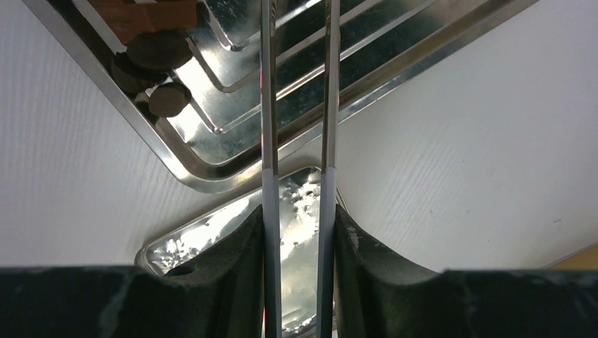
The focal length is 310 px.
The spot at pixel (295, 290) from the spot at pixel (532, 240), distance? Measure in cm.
Approx. 28 cm.
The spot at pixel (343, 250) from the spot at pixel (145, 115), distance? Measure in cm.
Approx. 18 cm.
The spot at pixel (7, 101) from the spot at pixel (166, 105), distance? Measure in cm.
Approx. 11 cm.
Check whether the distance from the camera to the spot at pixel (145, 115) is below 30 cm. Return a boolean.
True
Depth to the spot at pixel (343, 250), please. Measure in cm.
Approx. 9 cm.
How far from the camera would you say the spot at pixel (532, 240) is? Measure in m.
Approx. 0.35 m.
